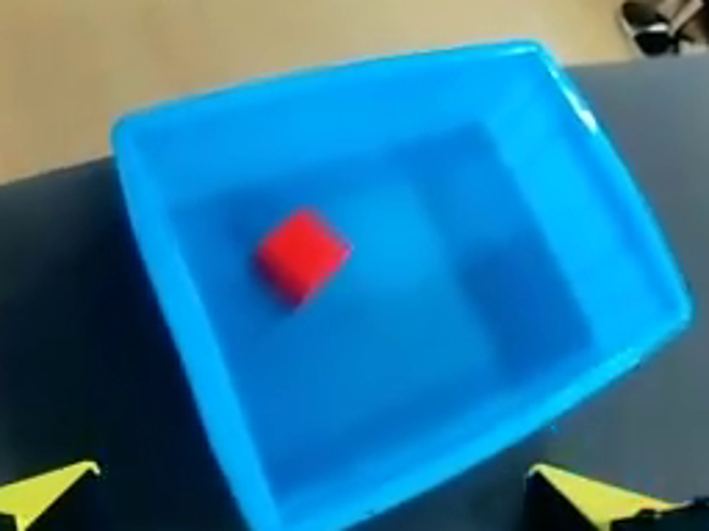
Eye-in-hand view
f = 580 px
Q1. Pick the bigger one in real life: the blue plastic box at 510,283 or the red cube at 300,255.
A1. The blue plastic box.

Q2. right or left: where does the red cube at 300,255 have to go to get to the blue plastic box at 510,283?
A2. Right.

